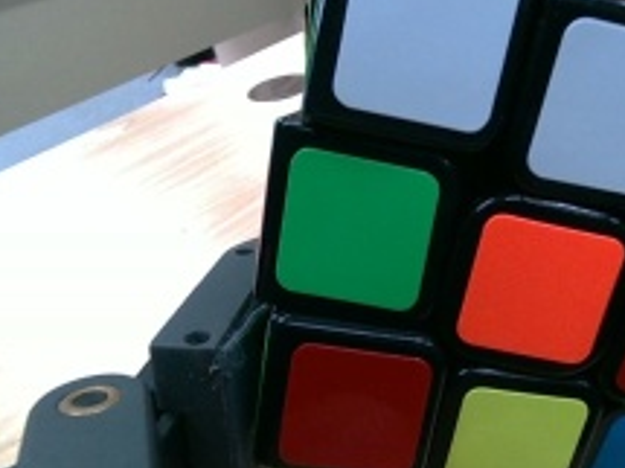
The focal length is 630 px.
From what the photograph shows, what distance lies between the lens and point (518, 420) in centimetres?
7.7

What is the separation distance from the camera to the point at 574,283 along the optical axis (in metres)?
0.071

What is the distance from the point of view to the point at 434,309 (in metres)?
0.076

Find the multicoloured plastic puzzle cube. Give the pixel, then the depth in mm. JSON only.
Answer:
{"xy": [547, 236], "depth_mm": 69}

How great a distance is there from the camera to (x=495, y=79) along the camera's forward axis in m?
0.066

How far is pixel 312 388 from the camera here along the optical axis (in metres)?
0.080

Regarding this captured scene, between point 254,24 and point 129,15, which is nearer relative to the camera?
point 129,15

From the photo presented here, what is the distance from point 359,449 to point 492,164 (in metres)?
0.041

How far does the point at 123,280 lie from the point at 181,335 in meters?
0.242

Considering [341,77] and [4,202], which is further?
[4,202]

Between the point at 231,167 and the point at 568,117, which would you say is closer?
the point at 568,117

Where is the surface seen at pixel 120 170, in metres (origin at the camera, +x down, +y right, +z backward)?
(-0.038, -0.114, -0.413)

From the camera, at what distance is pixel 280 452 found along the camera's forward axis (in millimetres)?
84

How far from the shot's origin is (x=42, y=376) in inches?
10.43

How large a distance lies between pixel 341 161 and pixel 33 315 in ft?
0.874

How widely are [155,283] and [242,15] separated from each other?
1.642 metres

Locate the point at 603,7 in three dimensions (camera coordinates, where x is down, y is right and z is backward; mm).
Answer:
(-23, 29, -61)

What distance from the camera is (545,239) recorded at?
69 millimetres
